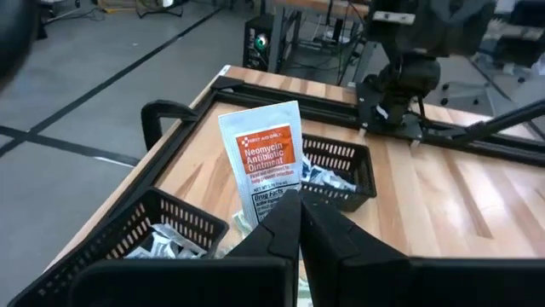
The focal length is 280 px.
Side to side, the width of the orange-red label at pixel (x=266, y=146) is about 16 millimetres.
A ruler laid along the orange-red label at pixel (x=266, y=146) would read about 22 millimetres.
